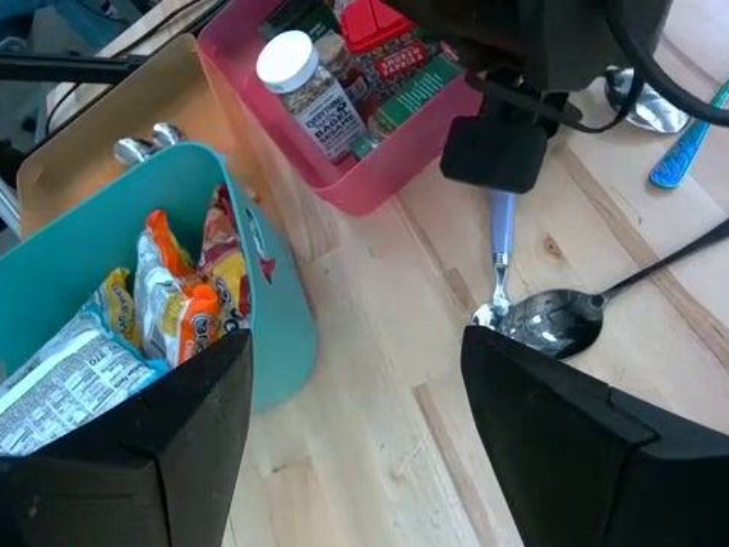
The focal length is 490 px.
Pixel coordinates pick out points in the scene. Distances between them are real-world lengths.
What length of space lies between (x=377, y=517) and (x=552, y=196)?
250 mm

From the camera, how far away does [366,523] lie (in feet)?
1.089

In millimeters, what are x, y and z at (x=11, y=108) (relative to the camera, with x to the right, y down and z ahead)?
(-1431, -669, 1874)

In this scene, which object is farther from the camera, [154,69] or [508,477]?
[154,69]

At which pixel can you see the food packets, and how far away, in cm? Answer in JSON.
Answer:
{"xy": [164, 312], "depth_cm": 33.2}

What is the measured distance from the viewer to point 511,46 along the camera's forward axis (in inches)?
8.12

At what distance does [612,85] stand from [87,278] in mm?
445

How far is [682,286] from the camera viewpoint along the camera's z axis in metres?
0.313

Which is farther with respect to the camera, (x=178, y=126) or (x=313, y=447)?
(x=178, y=126)

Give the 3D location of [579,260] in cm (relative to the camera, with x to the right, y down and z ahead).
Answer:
(14.1, -0.9, 34.0)

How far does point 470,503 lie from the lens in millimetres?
314

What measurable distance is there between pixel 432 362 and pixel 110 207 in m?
0.273

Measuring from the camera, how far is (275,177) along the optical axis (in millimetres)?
462

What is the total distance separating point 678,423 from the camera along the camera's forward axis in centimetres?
7.1

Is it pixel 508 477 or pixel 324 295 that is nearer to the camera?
pixel 508 477

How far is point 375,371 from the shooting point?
0.365 meters

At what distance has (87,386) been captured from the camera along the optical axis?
0.335 meters

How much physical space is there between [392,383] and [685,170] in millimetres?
235
